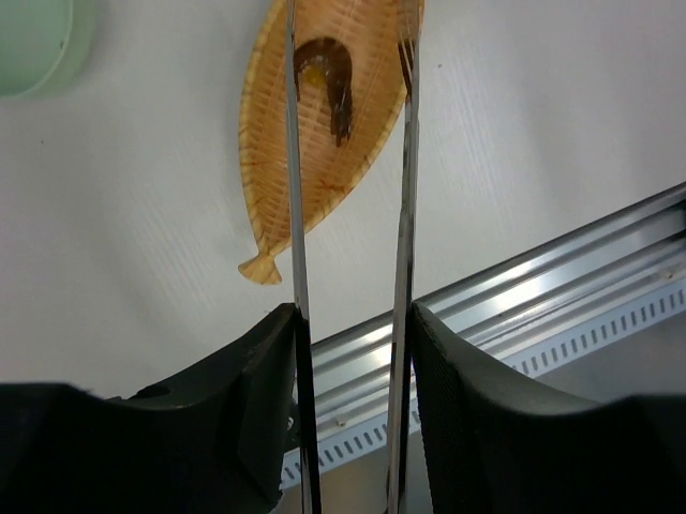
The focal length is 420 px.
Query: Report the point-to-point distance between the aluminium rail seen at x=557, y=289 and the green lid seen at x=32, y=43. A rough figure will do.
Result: About 466mm, straight-line.
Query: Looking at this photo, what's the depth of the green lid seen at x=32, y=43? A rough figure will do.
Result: I'd estimate 276mm.
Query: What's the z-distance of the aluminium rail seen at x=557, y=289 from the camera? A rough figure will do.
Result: 404mm.
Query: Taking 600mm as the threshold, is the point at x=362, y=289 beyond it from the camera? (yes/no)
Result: no
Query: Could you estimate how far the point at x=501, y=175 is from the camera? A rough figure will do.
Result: I'd say 359mm.
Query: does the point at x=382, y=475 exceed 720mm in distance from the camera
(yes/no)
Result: no
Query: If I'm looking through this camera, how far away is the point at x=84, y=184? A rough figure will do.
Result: It's roughly 317mm from the lens.
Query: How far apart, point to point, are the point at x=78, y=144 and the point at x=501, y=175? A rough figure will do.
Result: About 335mm apart.
